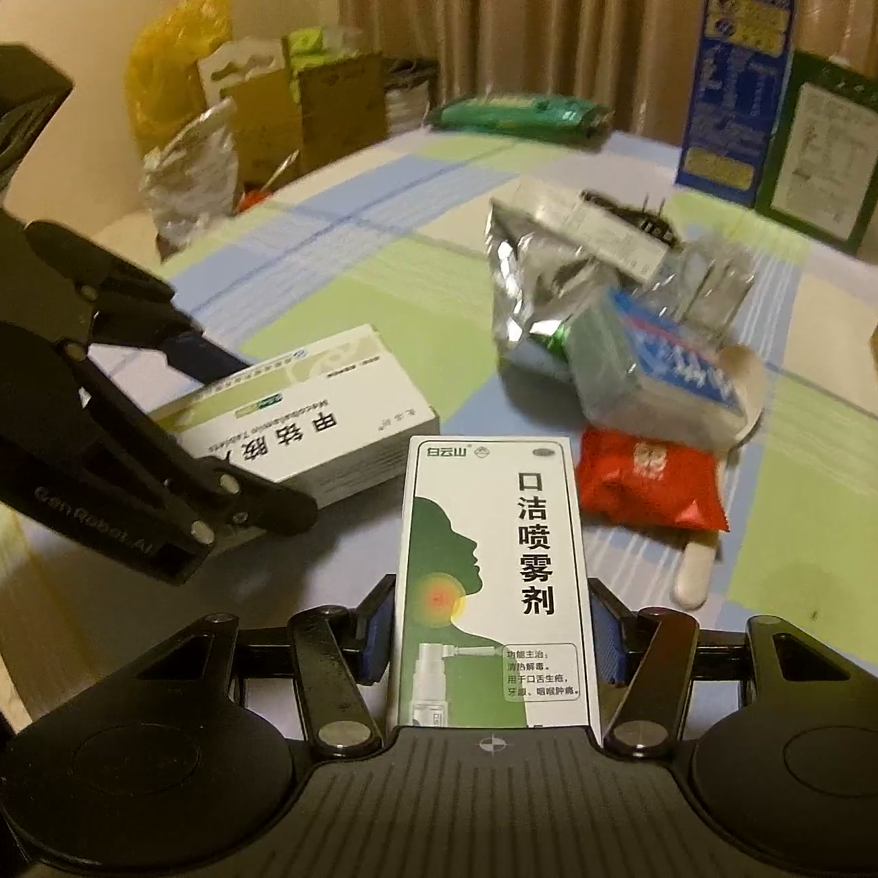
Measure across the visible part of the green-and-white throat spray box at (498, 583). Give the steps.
Actual span ~ 4.8 cm
Edge pixels: (397, 578), (587, 589)
Span in pixels = sqrt((587 - 397)**2 + (589 - 578)**2) = 190 px
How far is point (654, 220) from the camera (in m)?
0.303
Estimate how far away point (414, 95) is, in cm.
120.6
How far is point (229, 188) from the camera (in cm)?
92.0
